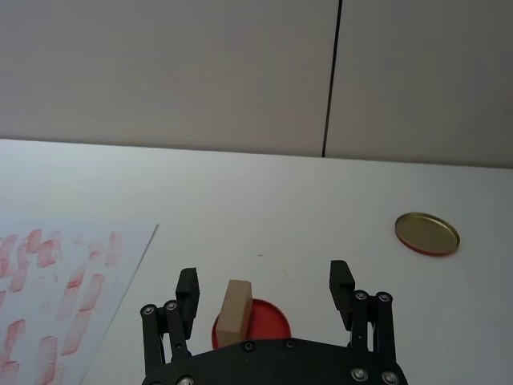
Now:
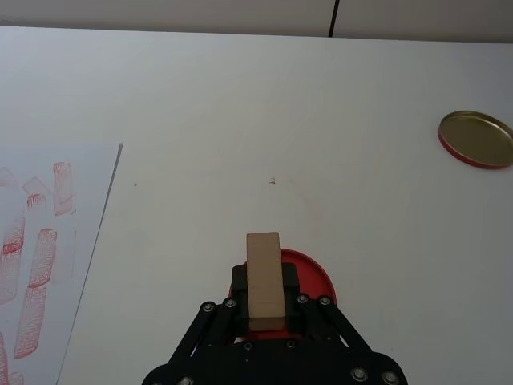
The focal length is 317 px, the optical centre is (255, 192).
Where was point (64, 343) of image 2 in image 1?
[94, 351]
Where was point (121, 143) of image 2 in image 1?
[158, 224]
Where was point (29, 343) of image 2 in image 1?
[71, 348]
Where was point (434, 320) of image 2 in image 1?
hidden
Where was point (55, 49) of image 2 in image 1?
[128, 159]
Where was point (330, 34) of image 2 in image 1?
[323, 155]
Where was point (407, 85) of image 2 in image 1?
[374, 192]
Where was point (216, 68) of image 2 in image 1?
[234, 176]
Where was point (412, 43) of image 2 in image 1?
[383, 163]
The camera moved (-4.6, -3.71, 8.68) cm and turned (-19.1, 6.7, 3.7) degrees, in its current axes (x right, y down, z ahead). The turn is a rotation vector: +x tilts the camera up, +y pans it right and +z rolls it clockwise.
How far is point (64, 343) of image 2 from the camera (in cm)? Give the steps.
Same point in image 1: (94, 351)
Lens distortion: small
With the camera's turn undone = (94, 351) rotated by (19.1, -6.7, -3.7) degrees = (72, 250)
Parallax in y = 250 - 343 = -93 px
Pixels from centre = 250 - 192 = 58 px
Depth = (focal length * move down - pixels from centre * move ahead) / parallax = (317 * (-3.71) - 58 * 8.68) / (-93) = (-1176.07 - 503.44) / (-93) = -1679.51 / (-93) = 18.1 cm
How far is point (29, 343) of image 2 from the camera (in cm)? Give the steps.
Same point in image 1: (71, 348)
Lens distortion: small
With the camera's turn undone = (71, 348) rotated by (19.1, -6.7, -3.7) degrees = (48, 250)
Parallax in y = 250 - 343 = -93 px
Pixels from centre = 250 - 192 = 58 px
Depth = (focal length * move down - pixels from centre * move ahead) / parallax = (317 * (-3.71) - 58 * 8.68) / (-93) = (-1176.07 - 503.44) / (-93) = -1679.51 / (-93) = 18.1 cm
